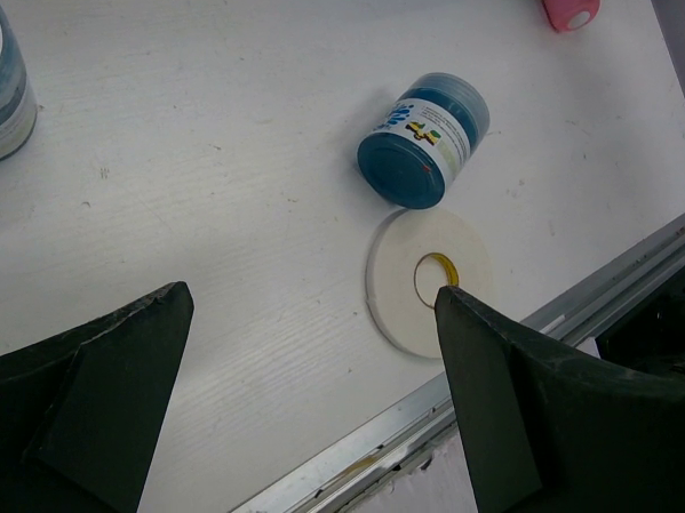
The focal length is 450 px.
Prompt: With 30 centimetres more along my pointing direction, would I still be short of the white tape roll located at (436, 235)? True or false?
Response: False.

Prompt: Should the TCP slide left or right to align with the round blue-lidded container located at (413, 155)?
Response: Right.

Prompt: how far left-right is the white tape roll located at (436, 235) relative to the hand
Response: 8.5 centimetres to the right.

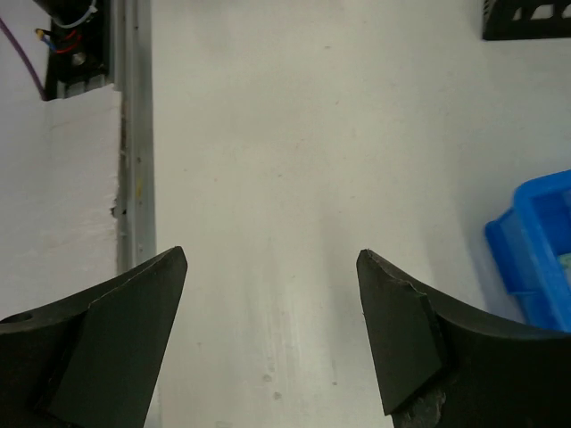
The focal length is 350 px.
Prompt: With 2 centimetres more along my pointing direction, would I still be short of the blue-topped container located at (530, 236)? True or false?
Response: True.

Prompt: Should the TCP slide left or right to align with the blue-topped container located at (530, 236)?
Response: Right.

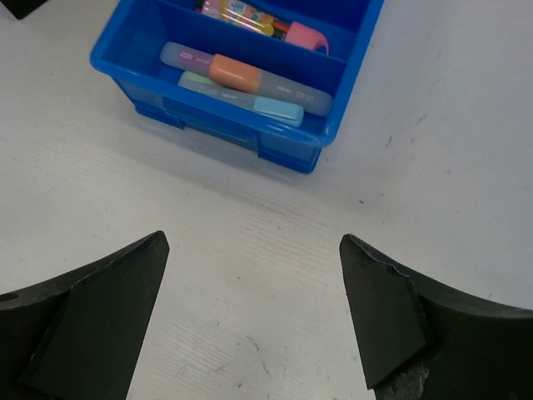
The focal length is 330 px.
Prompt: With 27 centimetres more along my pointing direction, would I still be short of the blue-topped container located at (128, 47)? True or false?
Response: False.

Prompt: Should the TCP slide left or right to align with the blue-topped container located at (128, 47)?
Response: Left.

